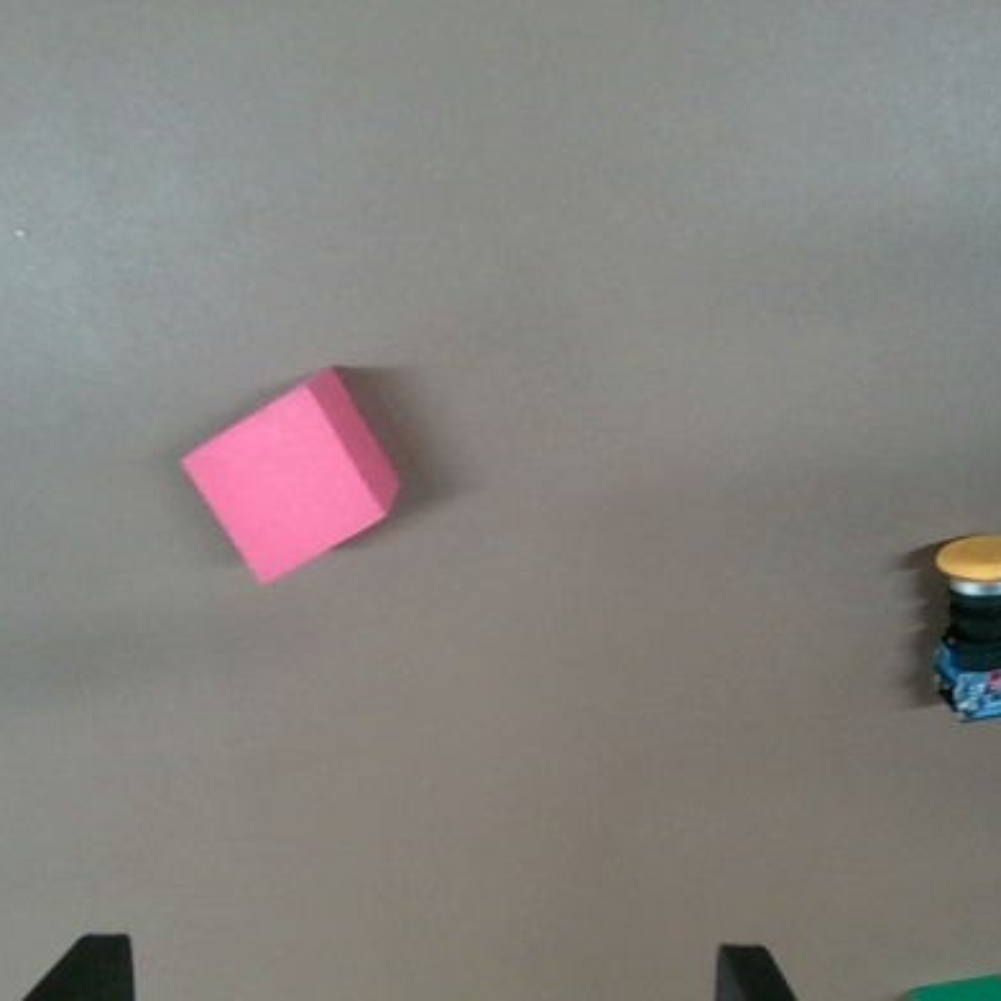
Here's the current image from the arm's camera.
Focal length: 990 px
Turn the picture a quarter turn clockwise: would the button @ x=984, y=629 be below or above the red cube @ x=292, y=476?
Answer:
below
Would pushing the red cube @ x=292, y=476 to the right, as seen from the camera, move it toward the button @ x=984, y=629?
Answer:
yes
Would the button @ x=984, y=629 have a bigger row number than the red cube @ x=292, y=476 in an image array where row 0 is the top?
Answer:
yes
